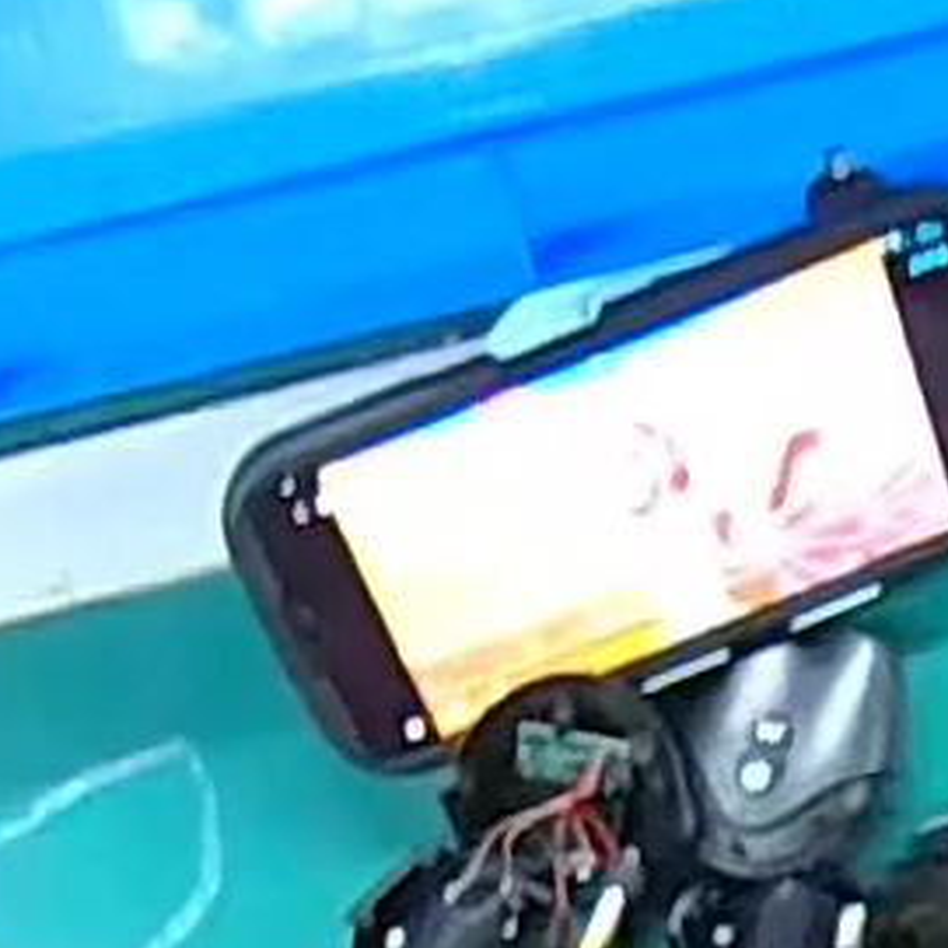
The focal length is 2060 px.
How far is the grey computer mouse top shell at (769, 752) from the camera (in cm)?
46.8
